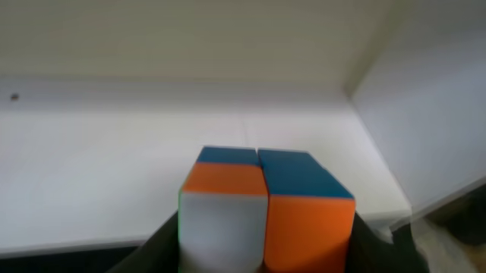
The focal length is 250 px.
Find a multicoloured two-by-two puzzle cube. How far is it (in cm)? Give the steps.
Pixel: (248, 240)
Opposite edges: (179, 209), (354, 209)
Apparent span = 354 − 179 = 175 px
Physical span ≈ 5.2 cm
Depth = focal length × physical span / apparent span = 250 × 5.2 / 175 = 7.4 cm
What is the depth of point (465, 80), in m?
0.24
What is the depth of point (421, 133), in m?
0.29
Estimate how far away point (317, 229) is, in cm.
7.4
